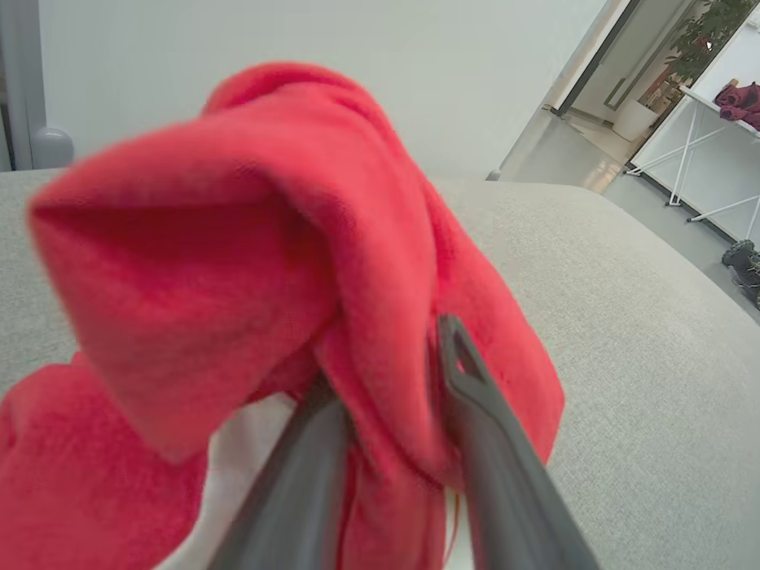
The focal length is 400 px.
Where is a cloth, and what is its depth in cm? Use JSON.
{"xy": [752, 103], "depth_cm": 258.0}
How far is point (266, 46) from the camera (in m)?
0.533
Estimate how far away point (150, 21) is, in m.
0.443
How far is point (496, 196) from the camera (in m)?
0.550
